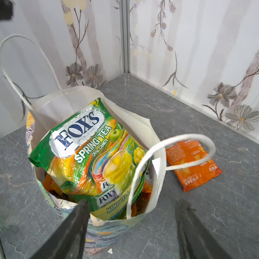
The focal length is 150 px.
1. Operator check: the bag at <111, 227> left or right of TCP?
left
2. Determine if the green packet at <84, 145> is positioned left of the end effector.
Yes.
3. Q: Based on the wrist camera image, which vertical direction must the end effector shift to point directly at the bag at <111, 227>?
down
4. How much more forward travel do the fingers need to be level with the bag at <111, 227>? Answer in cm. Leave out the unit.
3.3
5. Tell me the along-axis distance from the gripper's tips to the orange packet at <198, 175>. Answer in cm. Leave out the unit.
24.9
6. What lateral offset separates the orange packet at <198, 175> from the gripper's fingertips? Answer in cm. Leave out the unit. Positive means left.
-19.8
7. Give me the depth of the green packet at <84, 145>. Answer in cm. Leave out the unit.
19.5
